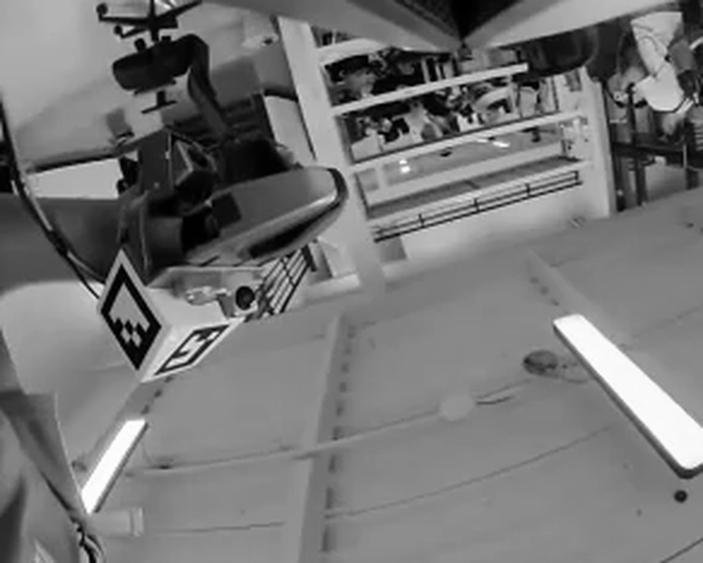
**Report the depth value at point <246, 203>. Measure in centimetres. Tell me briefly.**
Maybe 26.5 cm.

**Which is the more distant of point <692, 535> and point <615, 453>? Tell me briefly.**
My answer is point <615, 453>.

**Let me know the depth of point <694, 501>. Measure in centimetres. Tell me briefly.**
Estimated at 102.4 cm.

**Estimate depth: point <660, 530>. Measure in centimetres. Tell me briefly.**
Close to 103.9 cm.

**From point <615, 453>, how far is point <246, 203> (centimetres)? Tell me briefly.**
Somewhere around 207.0 cm.

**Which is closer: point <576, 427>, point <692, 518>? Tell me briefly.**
That's point <692, 518>.

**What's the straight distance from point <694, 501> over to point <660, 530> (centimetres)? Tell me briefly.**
My estimate is 20.8 cm.

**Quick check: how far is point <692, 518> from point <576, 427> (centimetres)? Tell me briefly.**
My estimate is 80.6 cm.

